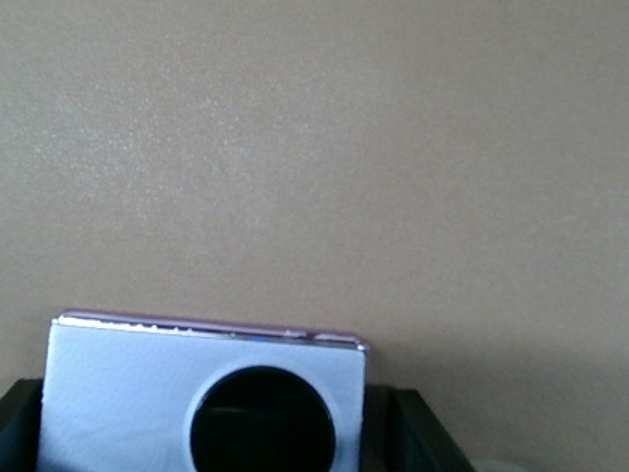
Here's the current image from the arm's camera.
How far is it from the fingertips to the lavender phone @ (205, 423)? [cm] Tell me briefly.

Something like 4.1 centimetres.

